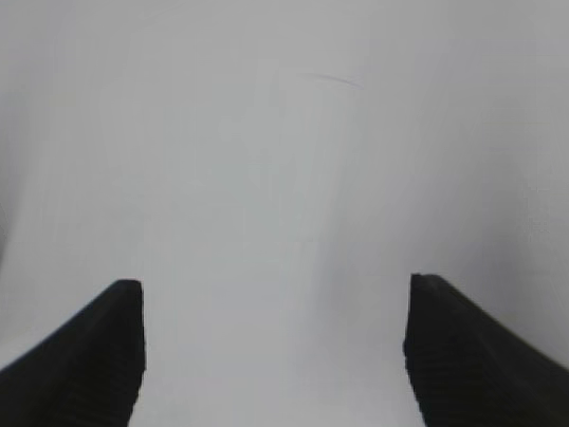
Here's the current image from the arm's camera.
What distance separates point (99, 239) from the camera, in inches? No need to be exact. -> Roughly 14 in.
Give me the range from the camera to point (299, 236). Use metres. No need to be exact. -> It's roughly 0.33 m from the lens.
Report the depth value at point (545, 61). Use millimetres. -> Point (545, 61) sits about 329 mm away.
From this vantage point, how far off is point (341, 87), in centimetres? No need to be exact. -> Approximately 35 cm.
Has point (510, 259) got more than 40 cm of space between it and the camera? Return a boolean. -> false
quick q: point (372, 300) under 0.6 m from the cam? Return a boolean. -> true
